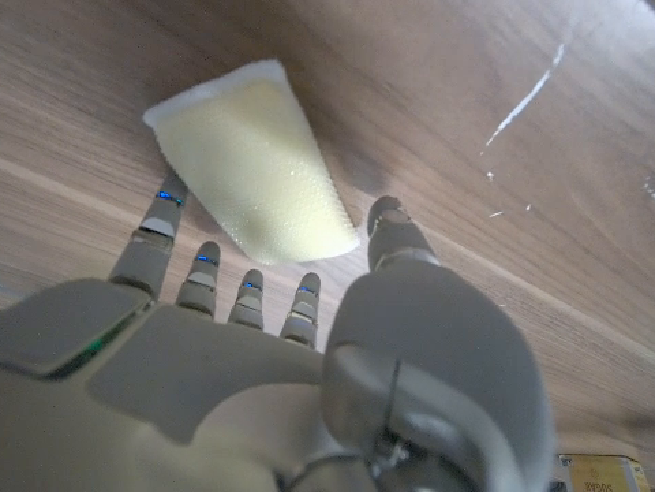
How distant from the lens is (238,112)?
12.3 cm

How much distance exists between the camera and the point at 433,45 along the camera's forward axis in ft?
0.364

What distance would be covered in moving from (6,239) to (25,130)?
0.160 meters

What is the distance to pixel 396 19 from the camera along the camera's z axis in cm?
10.6

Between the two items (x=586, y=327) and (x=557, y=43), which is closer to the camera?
(x=557, y=43)

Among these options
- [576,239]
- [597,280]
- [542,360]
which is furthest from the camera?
[542,360]

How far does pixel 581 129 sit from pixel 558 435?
0.521 metres

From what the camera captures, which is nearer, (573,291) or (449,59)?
(449,59)

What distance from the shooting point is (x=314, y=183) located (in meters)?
0.149

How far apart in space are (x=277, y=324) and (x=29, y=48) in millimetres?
249

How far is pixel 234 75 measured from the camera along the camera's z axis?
12.0 centimetres

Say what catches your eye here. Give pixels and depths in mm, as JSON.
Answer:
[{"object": "sponge", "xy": [262, 163], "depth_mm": 140}]

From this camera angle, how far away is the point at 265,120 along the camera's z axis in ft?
0.411

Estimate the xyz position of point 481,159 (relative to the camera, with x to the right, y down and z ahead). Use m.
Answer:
(0.068, -0.036, 0.142)

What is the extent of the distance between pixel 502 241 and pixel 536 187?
3.7cm

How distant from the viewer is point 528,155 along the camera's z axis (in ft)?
0.455

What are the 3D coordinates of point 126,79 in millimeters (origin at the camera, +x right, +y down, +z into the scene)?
(-90, -68, 129)

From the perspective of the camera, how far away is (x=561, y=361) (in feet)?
0.940
